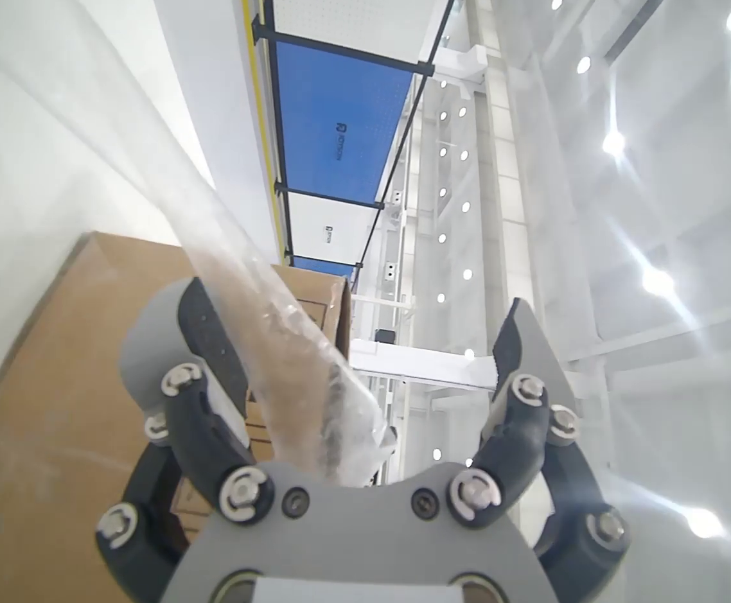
[request] What distance separates the box at pixel [38, 429] from the spot at pixel [42, 354]?
[reply] 1.4 inches
[request] I want to know how far the spot at pixel [516, 347] is from the camera.
[reply] The camera is 4.0 inches from the spot at pixel [516, 347].
[request] Compute the depth of the box at pixel [38, 429] in camera coordinates.
[reply] 5.1 inches or so.
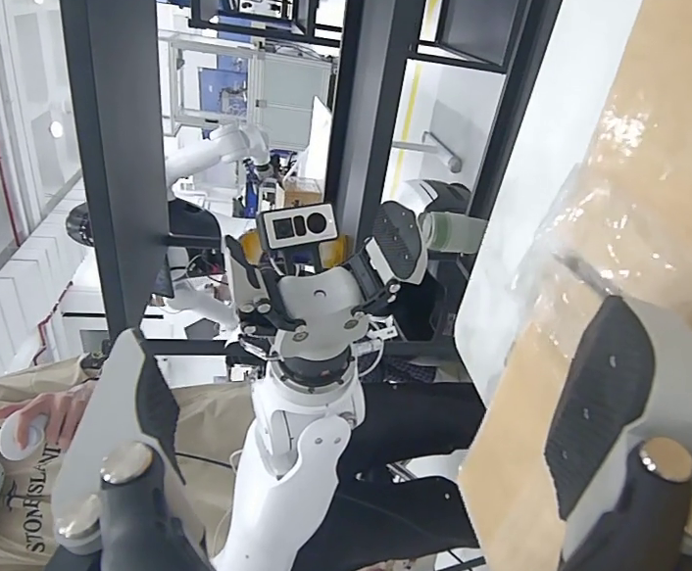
[request] What distance separates the spot at pixel [437, 496] from the spot at pixel [568, 318]?
[reply] 35.7 inches
[request] I want to know how far the spot at pixel [597, 421] is from the camera.
[reply] The camera is 3.2 inches from the spot at pixel [597, 421].
[request] Compute the depth of the spot at pixel [91, 43] in camera coordinates.
[reply] 19.3 inches or so.
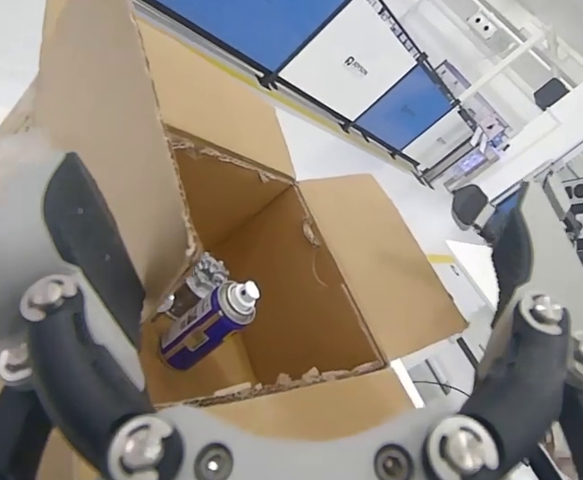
[request] What distance separates the spot at pixel [428, 299] from the blue spray can at pixel [205, 324]?
[reply] 10.4 inches
[request] I want to know how far the blue spray can at pixel [205, 324] is from the camera.
[reply] The camera is 15.8 inches from the blue spray can at pixel [205, 324].
[request] Compute the depth of the spot at pixel [384, 78] in camera coordinates.
[reply] 160.6 inches or so.
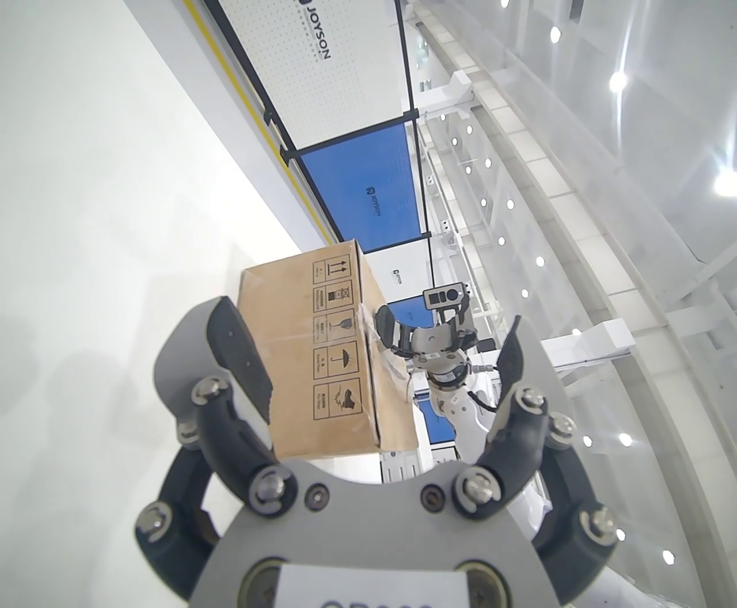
[request] What distance separates the box at pixel [328, 357] from the spot at pixel [377, 556]?
[reply] 8.9 inches
[request] I want to know how far the box at pixel [328, 357] is from the camera.
[reply] The camera is 10.7 inches from the box at pixel [328, 357].
[request] Compute the depth of the spot at pixel [603, 238] in camera coordinates.
[reply] 206.4 inches or so.
